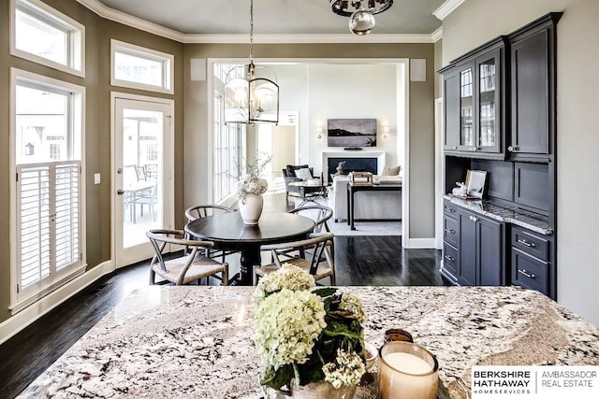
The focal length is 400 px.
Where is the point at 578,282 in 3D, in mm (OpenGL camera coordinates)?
(1799, -536, -2553)

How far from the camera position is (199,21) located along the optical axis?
5.14m

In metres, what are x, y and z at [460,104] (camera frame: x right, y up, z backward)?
(1.67, 0.99, -4.13)

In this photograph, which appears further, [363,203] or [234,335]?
[363,203]

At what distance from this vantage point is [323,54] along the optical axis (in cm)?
581

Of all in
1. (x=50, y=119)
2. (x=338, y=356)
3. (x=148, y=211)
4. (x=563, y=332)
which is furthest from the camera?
(x=148, y=211)

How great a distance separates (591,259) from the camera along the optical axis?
2463 mm

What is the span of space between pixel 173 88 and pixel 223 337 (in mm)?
5107

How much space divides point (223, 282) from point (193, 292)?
184 centimetres

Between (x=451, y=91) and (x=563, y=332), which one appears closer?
(x=563, y=332)

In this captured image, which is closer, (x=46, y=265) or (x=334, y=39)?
(x=46, y=265)

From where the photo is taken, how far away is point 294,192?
11.4m

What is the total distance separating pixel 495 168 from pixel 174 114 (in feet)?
13.8

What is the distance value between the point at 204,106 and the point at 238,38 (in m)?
1.09

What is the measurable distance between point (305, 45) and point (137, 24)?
89.9 inches

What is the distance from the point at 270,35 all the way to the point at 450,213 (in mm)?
3521

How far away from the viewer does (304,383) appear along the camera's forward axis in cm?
71

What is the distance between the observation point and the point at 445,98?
178 inches

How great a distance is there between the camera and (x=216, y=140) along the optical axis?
7891 millimetres

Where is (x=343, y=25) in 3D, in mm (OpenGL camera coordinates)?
(593, 2321, -5285)

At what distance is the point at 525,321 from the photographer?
1253 mm

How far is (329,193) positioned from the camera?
29.1 ft

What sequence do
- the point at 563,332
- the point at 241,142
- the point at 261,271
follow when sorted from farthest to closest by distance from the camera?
the point at 241,142
the point at 261,271
the point at 563,332
